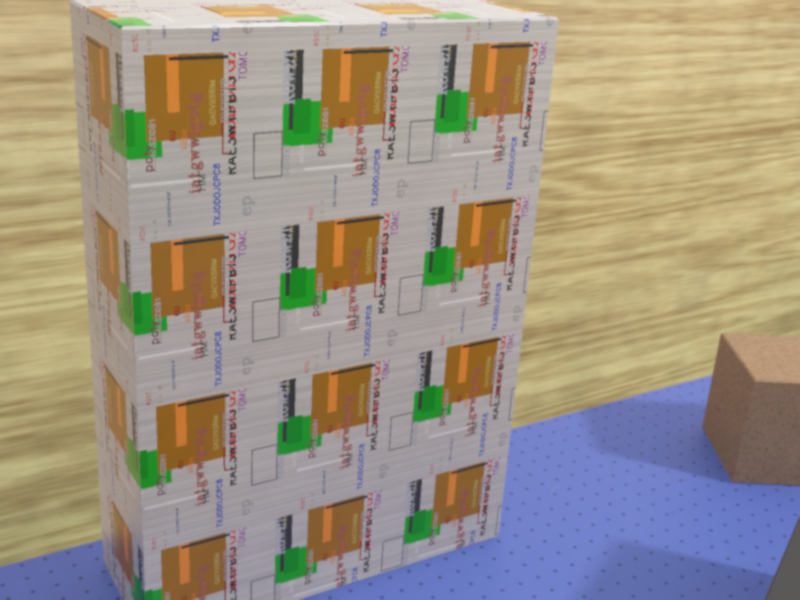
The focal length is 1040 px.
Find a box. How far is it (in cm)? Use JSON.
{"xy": [303, 281], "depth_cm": 36.4}
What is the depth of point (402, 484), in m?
0.425
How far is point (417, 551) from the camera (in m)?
0.444
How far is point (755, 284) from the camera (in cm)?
114.2
